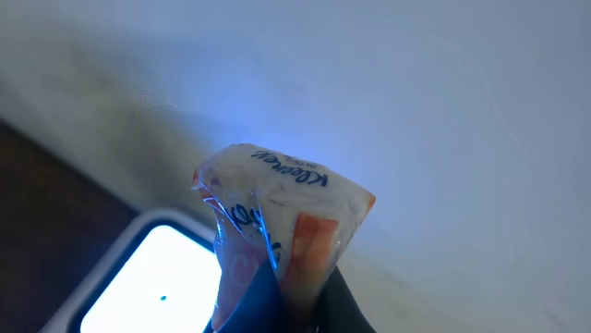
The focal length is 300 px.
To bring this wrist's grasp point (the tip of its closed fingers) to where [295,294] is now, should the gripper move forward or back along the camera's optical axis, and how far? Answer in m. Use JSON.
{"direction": "back", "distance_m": 0.027}

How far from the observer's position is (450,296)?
0.221m

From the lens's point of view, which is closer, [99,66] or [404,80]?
[404,80]

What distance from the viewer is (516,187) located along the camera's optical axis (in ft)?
0.535

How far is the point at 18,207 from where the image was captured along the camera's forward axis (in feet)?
0.791

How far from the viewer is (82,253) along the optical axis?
0.803ft

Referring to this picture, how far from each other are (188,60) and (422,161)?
154 millimetres

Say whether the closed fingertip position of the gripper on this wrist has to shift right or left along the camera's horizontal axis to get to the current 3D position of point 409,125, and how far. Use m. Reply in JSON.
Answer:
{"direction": "right", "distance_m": 0.064}

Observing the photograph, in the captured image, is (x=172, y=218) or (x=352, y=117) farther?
(x=172, y=218)

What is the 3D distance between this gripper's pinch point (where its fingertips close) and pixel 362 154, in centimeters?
10.6

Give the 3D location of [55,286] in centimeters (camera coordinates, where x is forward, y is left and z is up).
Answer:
(22.3, 17.8, -9.0)

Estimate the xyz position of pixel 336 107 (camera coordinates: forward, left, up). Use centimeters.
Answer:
(17.2, -2.5, 3.3)

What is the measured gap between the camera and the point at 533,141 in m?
0.148

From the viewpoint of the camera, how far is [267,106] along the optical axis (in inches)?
7.34

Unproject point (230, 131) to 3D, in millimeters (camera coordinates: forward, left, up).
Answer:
(206, 43, 23)

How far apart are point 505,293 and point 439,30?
0.182 m

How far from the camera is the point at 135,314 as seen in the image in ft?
0.582

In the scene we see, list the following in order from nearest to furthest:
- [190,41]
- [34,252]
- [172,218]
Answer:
[190,41]
[172,218]
[34,252]

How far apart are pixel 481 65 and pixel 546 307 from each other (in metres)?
0.174

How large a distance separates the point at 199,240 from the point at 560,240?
0.222 metres

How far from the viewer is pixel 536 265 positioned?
185 mm

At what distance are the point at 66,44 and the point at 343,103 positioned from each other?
0.656ft

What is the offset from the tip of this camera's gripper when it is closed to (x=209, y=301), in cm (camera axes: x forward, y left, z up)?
(10.2, 5.5, -5.4)

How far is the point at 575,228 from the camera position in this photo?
164mm

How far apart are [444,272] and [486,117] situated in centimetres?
11.7

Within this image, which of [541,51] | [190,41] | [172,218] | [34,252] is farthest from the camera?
[34,252]

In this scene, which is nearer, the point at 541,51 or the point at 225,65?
the point at 541,51
